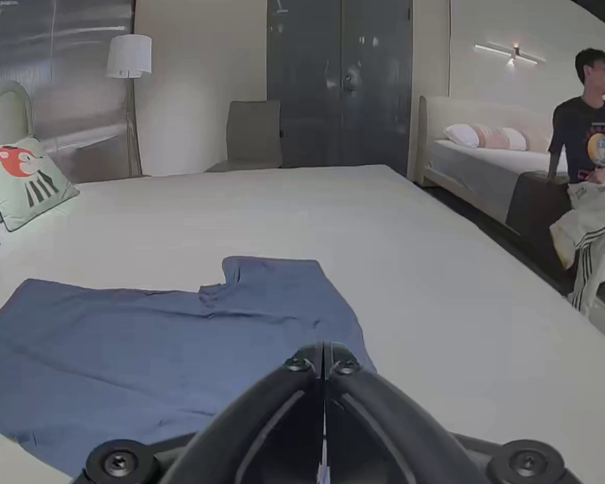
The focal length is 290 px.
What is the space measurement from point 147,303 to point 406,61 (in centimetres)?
299.9

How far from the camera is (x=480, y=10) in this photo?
6.767ft

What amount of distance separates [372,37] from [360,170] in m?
2.002

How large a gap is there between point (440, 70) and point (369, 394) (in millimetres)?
3263

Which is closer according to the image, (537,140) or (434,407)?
(434,407)

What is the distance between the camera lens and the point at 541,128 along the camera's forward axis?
2365mm

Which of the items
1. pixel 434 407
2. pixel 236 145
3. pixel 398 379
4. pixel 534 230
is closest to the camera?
pixel 434 407

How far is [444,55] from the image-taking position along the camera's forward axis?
2346 mm

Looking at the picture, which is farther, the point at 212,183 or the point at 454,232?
the point at 212,183

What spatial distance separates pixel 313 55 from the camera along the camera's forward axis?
236.3 cm

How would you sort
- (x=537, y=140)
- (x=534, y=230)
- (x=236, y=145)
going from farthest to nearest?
(x=537, y=140)
(x=236, y=145)
(x=534, y=230)

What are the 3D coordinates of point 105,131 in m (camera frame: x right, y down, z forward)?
(-1.685, -0.879, 2.002)

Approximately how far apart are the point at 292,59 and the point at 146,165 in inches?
70.94

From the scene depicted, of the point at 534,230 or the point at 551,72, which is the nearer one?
the point at 534,230

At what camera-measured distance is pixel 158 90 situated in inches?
94.12

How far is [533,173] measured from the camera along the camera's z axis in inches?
51.47

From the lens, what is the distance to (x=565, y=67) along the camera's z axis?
2258 mm

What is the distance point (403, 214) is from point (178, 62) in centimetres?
268.7

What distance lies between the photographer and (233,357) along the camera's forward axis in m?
0.329

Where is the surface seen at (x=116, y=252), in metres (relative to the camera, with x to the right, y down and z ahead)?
(-0.420, 0.031, 0.577)

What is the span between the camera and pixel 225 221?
72.3 centimetres

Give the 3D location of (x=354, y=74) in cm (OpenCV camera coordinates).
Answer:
(47.8, -160.4, 245.4)

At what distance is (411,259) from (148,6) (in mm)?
3284
